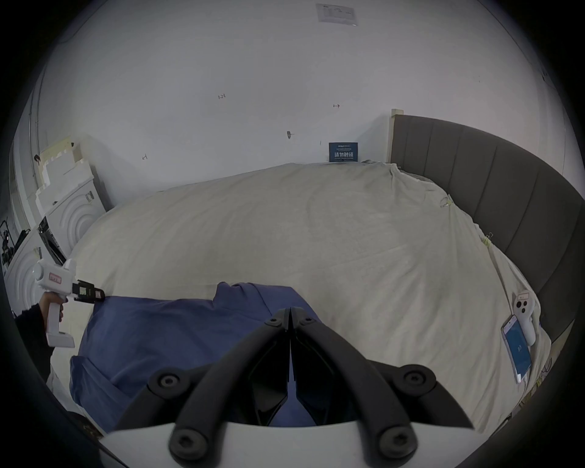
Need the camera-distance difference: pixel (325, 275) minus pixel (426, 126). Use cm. -17.8 centimeters
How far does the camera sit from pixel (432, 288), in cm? 24.0 centimeters
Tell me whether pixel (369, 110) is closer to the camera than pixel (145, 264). nope
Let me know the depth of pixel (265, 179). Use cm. 74.9 centimeters
